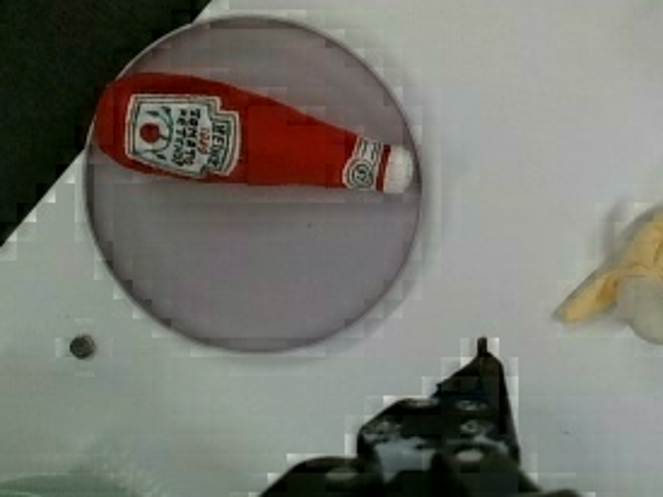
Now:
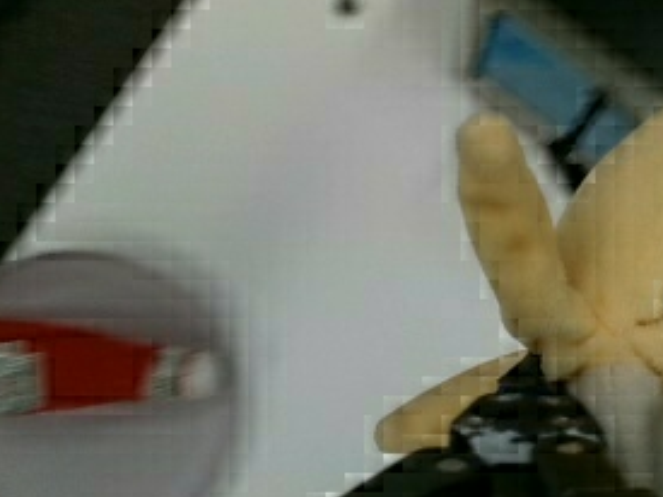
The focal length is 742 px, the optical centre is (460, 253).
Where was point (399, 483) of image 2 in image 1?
on the gripper
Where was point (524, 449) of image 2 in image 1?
on the gripper
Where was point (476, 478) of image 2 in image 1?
on the gripper
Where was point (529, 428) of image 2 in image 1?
on the gripper
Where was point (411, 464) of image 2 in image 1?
on the gripper
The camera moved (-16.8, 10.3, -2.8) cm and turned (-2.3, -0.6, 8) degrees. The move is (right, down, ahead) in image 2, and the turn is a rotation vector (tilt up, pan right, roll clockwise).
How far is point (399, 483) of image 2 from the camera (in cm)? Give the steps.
Match in image 1: it moves with the camera, so can't triangulate
Depth by eye ≈ 10.2 cm
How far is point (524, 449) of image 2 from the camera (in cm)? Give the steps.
Match in image 1: it moves with the camera, so can't triangulate
Depth by eye ≈ 11.3 cm
